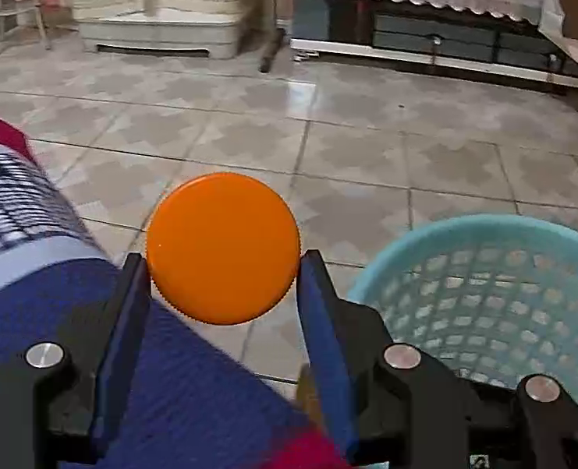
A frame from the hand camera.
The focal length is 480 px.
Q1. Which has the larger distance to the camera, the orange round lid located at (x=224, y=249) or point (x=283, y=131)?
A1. point (x=283, y=131)

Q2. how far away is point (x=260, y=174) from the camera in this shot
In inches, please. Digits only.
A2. 49.1

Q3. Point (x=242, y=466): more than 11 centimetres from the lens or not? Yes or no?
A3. Yes

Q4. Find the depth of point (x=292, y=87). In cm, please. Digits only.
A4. 167.7

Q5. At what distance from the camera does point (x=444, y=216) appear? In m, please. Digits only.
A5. 1.150

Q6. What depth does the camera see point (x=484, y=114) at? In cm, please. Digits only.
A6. 158.8

